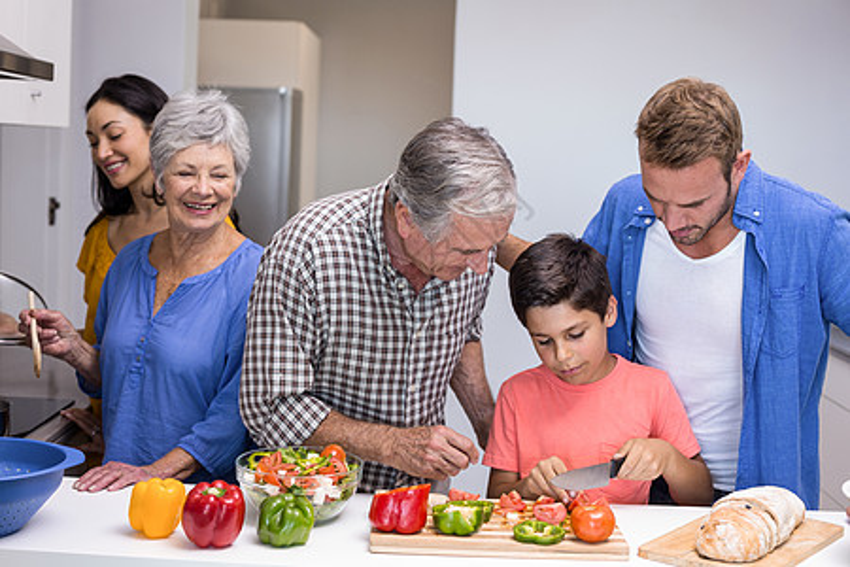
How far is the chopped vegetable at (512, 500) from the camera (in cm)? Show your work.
Edges: (498, 504), (526, 504)
Actual span: about 4.7 cm
Apparent span = 526 - 498 = 28 px
Focal length: about 1000 px
Depth = focal length * actual span / apparent span = 1000 * 4.7 / 28 = 167.9 cm
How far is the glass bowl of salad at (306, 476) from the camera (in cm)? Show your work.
Edges: (235, 474), (360, 477)
Actual span: about 20.2 cm
Apparent span = sqrt((360 - 235)^2 + (477 - 474)^2) = 125 px
Depth = focal length * actual span / apparent span = 1000 * 20.2 / 125 = 161.6 cm
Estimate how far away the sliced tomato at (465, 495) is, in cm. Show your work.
Edges: (448, 494), (478, 499)
Actual span: about 5.2 cm
Apparent span = sqrt((478 - 448)^2 + (499 - 494)^2) = 30 px
Depth = focal length * actual span / apparent span = 1000 * 5.2 / 30 = 173.3 cm
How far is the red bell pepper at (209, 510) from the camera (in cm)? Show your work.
Edges: (215, 480), (215, 548)
Actual span: about 10.1 cm
Apparent span = 548 - 480 = 68 px
Depth = focal length * actual span / apparent span = 1000 * 10.1 / 68 = 148.5 cm
